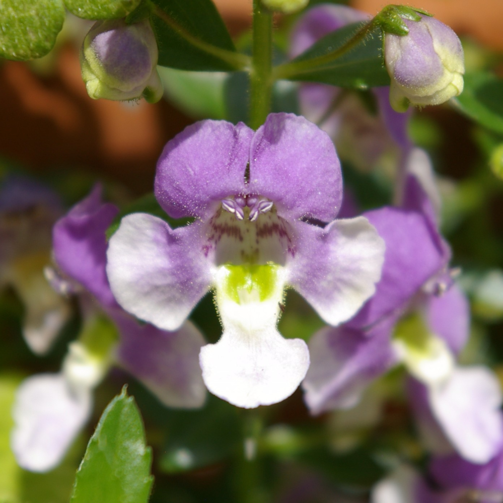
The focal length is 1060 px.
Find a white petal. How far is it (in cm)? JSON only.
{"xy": [253, 341], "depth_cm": 7.3}
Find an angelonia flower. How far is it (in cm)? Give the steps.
Position in the image: (247, 248)
Edges: (233, 403), (270, 115)
Apparent size = sqrt((270 - 233)**2 + (403 - 115)**2) = 290 px
Physical size ~ 2.0 cm
Depth = focal length * physical size / apparent size = 1060 * 2.0 / 290 = 7.3 cm
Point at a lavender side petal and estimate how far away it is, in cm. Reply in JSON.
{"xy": [158, 269], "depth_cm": 7.2}
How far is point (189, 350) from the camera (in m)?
0.082
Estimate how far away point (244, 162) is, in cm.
7.1
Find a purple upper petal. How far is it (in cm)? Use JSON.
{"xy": [400, 262], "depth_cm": 8.1}
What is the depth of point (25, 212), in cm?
10.4
